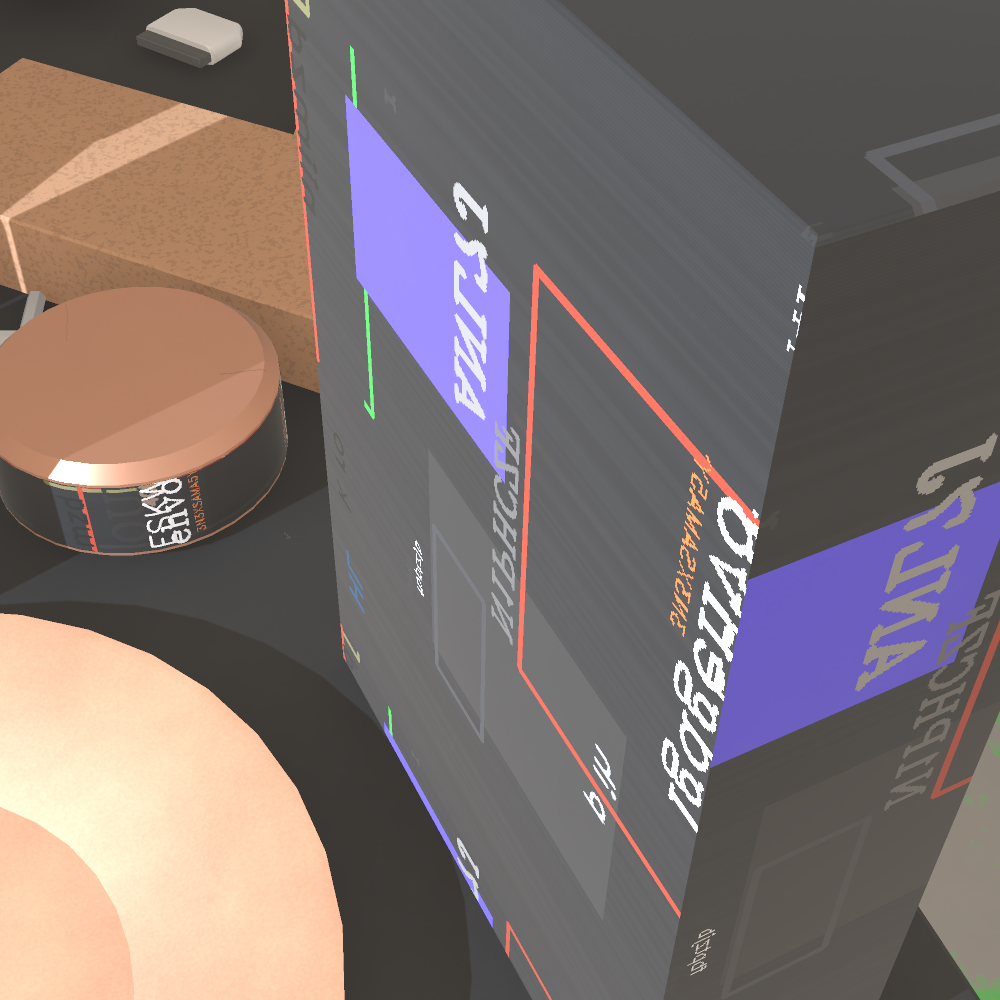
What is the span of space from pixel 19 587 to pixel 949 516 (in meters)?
0.292

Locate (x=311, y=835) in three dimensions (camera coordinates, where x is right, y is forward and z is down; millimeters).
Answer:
(-42, 335, 75)

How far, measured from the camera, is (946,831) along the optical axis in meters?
0.258

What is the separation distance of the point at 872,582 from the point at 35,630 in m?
0.250

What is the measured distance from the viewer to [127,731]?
0.360 m

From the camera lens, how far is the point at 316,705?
1.257 ft

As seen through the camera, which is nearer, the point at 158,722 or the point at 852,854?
the point at 852,854

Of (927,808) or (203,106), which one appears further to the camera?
(203,106)

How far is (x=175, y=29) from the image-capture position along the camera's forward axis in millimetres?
613

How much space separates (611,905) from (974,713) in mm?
70

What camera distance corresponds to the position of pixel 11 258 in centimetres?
49.2

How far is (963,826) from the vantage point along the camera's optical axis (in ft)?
4.006

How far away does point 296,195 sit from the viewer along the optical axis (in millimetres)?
491

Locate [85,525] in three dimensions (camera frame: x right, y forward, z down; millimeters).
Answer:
(-112, 405, 7)

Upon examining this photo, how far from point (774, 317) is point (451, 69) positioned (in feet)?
0.251

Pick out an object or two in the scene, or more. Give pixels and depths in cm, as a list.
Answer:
- plug [192, 36]: 60.9 cm

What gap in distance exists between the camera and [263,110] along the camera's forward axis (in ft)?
1.924

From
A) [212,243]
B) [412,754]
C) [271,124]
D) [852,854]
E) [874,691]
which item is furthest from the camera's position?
[271,124]
